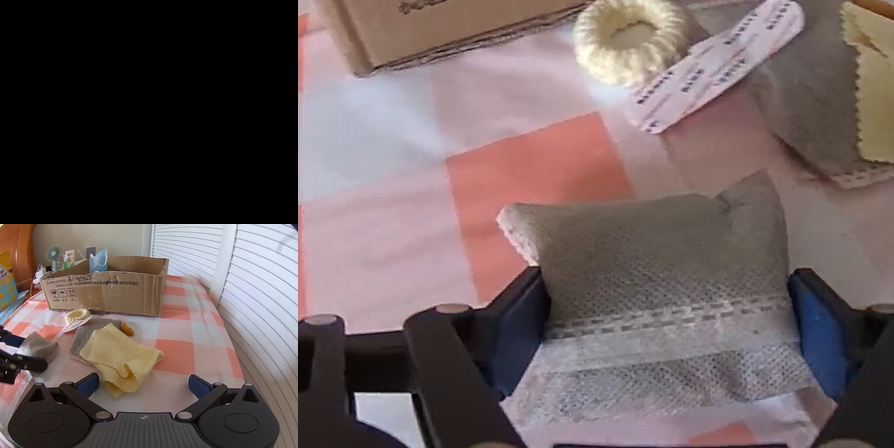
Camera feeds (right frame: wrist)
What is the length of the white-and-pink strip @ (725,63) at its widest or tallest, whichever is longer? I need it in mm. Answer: 68 mm
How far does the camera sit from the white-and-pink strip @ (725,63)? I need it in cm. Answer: 19.8 cm
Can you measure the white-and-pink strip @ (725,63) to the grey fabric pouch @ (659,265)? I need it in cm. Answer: 8.2 cm
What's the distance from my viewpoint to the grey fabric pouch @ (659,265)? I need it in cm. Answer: 14.0 cm
